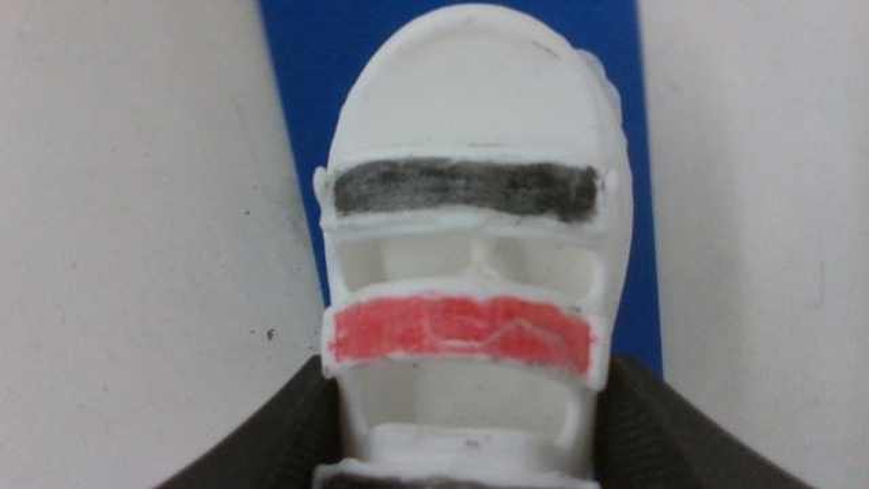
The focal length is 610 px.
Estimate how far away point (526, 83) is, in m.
0.10
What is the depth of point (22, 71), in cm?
14.9
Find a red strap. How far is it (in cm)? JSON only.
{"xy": [462, 330], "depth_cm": 8.9}
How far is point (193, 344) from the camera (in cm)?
16.6
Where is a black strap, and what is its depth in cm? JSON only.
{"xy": [466, 189], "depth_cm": 9.4}
